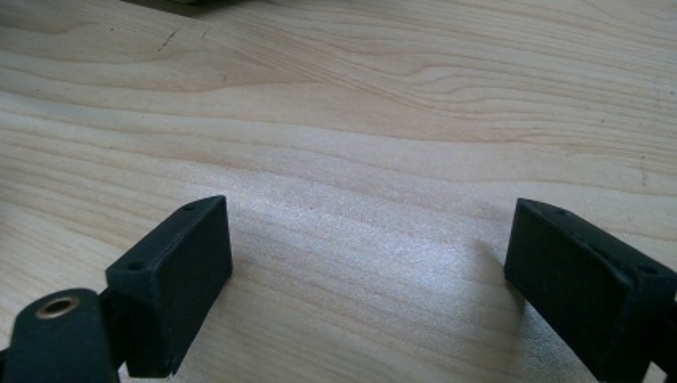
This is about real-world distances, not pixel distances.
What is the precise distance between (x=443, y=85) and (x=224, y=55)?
113 mm

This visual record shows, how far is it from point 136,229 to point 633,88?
0.763 ft

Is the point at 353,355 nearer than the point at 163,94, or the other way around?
the point at 353,355

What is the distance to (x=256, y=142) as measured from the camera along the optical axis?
0.157 m

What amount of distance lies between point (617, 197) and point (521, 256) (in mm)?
79

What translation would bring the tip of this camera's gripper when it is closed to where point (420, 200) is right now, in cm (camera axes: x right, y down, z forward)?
(2.5, -0.3, 3.1)

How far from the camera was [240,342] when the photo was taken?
0.118 meters

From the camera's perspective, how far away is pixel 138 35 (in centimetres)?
18.7

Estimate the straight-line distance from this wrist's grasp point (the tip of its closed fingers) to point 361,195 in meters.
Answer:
0.033

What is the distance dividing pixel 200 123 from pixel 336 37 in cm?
8.4

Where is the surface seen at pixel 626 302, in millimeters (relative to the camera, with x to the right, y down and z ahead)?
(51, 20, 61)

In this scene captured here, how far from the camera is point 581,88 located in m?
0.166

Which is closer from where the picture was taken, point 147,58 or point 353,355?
point 353,355

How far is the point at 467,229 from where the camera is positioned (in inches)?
5.41

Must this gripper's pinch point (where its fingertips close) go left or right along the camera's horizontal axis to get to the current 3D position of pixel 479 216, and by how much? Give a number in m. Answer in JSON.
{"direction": "right", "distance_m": 0.048}

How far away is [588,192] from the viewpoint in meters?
0.140

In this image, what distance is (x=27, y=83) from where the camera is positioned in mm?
172

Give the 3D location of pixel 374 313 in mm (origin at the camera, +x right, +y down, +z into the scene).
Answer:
(13, 44, 124)

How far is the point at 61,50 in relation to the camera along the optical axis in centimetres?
18.1

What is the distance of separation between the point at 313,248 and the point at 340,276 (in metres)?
0.015

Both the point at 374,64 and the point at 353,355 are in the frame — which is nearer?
the point at 353,355

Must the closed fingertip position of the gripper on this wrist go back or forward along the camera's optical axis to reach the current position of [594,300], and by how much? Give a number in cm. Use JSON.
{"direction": "back", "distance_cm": 4.5}

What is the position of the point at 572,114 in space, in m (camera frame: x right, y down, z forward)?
(0.108, -0.036, 0.159)

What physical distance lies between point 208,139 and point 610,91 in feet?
0.626

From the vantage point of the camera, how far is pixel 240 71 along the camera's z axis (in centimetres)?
17.7
